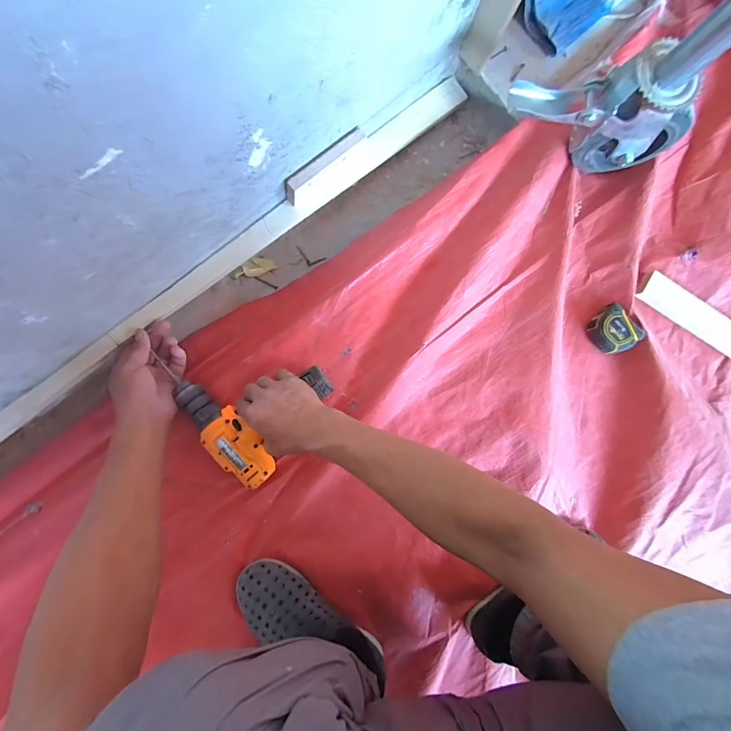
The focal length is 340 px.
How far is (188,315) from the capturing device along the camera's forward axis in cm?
54.7

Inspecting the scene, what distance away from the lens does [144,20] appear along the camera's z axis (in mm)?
226

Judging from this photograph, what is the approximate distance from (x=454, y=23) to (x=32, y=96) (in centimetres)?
53.2

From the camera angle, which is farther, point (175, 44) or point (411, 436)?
point (411, 436)

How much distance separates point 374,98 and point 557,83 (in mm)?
352

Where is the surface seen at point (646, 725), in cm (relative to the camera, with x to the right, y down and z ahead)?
(15.3, 19.6, 18.6)

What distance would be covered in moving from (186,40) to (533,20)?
609 mm

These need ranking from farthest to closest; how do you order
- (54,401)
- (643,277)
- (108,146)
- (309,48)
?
(643,277)
(54,401)
(309,48)
(108,146)

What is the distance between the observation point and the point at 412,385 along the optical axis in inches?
21.82

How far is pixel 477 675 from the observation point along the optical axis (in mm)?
555

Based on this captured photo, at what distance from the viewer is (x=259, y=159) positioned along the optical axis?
0.425m

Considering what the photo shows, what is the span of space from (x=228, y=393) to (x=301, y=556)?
28.6 cm

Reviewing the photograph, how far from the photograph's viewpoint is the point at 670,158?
60.2 cm

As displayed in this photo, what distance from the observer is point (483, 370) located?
0.562 metres

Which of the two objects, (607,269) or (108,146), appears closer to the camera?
(108,146)

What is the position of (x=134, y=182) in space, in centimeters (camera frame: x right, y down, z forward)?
(-21.6, -17.2, 31.8)

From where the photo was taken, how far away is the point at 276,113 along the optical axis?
385mm

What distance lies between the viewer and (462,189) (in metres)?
0.551

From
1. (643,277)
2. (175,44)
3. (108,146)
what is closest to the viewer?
(175,44)

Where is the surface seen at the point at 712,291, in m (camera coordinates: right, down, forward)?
(0.607, -0.129, 0.594)

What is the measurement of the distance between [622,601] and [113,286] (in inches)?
23.29

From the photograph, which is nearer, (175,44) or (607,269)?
(175,44)

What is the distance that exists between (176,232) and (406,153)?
0.426 m
